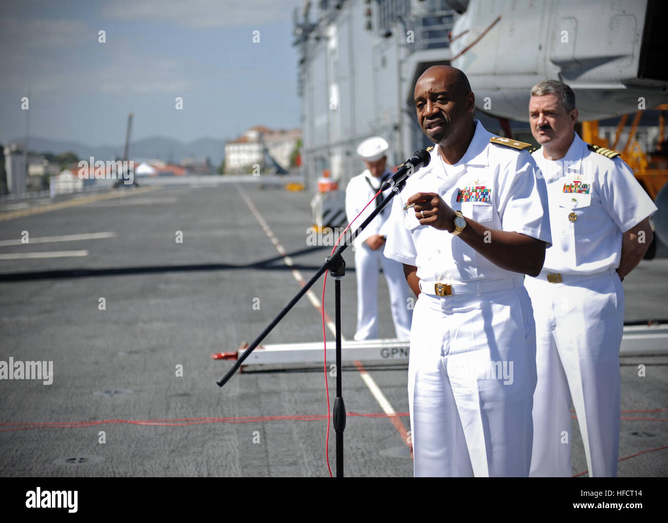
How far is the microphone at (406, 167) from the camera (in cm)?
273.4
